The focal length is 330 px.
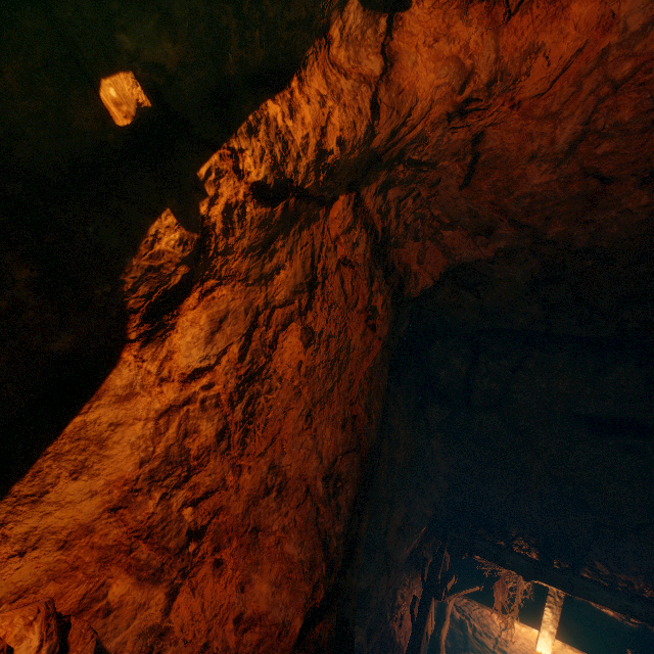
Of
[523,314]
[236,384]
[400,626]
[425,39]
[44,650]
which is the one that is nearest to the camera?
[44,650]

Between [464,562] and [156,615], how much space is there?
343 inches

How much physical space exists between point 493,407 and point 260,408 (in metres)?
4.89

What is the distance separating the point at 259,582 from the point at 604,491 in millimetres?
6179

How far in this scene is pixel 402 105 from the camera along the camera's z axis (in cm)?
266

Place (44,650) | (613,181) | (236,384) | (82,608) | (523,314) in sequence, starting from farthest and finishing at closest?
(523,314)
(613,181)
(236,384)
(82,608)
(44,650)

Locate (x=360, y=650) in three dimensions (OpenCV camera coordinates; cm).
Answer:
(53, 516, 522)

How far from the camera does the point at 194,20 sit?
1.50 m

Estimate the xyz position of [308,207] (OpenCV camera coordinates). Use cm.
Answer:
(-15, -94, 258)

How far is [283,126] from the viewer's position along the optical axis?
6.97ft

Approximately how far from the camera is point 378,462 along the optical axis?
4281mm

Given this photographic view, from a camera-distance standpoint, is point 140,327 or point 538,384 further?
point 538,384

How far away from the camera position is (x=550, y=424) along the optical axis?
5.41 meters

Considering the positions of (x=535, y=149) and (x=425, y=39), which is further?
(x=535, y=149)

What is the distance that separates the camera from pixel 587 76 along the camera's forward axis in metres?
2.59

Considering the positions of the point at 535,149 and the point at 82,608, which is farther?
the point at 535,149

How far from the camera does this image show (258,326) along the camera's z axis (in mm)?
2457

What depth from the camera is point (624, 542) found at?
5.80 meters

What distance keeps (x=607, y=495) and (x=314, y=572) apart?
578 cm

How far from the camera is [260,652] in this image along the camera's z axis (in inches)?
82.0

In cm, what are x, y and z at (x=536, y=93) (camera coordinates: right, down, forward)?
(174, -194, 271)

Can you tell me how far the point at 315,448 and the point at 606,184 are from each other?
3.68 m

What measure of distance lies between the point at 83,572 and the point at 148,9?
2602 millimetres
